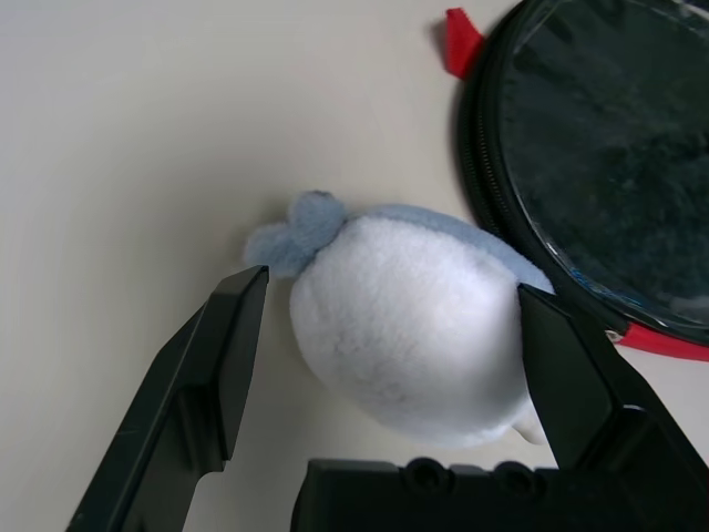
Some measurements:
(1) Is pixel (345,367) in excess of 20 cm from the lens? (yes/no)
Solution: no
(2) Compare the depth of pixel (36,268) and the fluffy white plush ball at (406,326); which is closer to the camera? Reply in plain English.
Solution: Of pixel (36,268) and the fluffy white plush ball at (406,326), the lower depth value goes to the fluffy white plush ball at (406,326).
